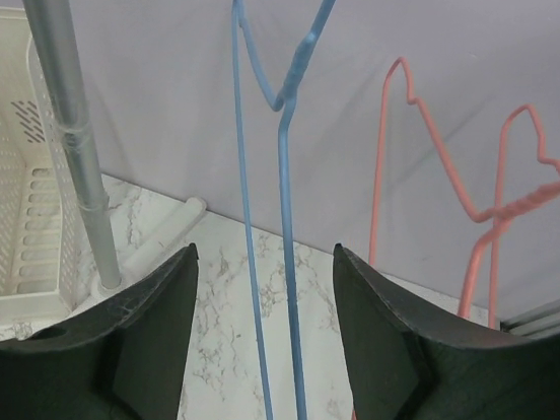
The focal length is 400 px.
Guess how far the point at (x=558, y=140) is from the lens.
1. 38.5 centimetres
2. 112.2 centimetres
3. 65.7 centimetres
1. 38.5 centimetres
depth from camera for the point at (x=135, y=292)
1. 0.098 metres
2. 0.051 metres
1. 0.098 metres
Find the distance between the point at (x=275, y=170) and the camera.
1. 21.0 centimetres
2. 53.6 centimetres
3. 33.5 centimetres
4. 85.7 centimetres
2. 53.6 centimetres
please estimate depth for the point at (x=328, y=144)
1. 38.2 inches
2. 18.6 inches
2. 18.6 inches
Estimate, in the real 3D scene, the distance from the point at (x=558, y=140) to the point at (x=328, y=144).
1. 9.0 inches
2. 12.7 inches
1. 9.0 inches
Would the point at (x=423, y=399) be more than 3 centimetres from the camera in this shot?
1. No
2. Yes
2. Yes
